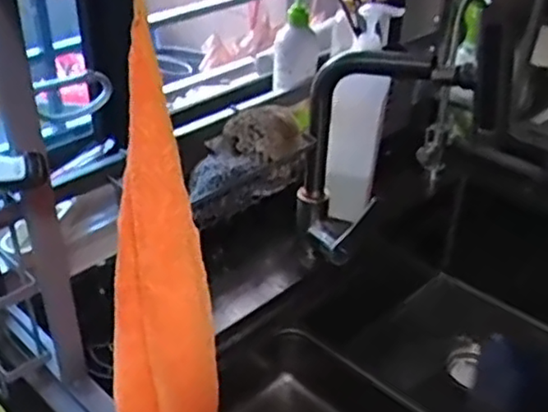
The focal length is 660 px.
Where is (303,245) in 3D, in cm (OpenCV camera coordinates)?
(4.2, 5.7, 95.0)

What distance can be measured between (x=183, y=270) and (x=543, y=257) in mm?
822

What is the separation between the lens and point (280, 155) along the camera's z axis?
800 millimetres

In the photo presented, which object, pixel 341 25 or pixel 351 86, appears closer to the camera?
pixel 351 86

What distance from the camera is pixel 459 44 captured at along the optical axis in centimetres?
114.3

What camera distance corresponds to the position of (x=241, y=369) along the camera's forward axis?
96.1cm

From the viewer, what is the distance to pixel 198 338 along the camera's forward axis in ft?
1.580

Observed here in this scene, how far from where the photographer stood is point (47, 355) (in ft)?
1.958

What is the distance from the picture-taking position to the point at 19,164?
1.434 feet

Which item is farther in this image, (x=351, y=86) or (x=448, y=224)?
(x=448, y=224)

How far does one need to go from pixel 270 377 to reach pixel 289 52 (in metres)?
0.476

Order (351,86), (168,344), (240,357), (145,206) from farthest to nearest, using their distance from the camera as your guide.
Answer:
(240,357) → (351,86) → (168,344) → (145,206)

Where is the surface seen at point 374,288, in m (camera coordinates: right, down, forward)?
(0.183, 0.152, 1.217)

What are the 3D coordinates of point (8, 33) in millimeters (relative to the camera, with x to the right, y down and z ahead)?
(-171, -111, 422)

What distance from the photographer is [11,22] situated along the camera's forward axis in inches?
16.56

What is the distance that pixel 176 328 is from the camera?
468 mm

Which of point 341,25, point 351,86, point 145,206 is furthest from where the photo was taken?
point 341,25

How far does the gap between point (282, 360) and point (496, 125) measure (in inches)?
17.34

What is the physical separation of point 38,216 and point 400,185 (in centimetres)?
79.1

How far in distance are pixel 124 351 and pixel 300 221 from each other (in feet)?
1.533

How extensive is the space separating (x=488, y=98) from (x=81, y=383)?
20.27 inches

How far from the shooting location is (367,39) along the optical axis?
927mm
